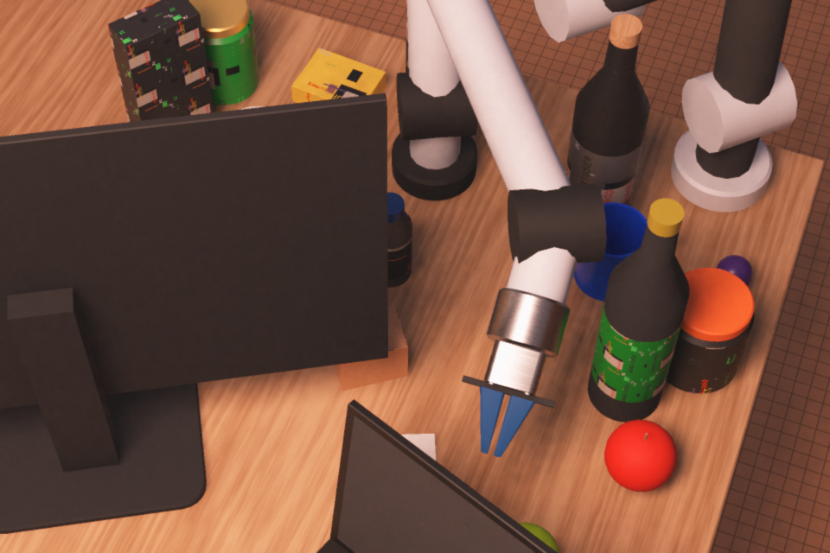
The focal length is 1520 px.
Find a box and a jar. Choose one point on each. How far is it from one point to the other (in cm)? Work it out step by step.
Box: pixel (162, 61), depth ≈ 163.5 cm
Jar: pixel (229, 49), depth ≈ 171.5 cm
Gap in the image plane ≈ 6.8 cm
Depth gap = 171.5 − 163.5 = 8.0 cm
Straight-line distance = √(gap in the image plane² + depth gap²) = √(6.8² + 8.0²) = 10.5 cm
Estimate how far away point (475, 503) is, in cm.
125.4
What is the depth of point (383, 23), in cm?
280.2
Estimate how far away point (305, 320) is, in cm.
140.0
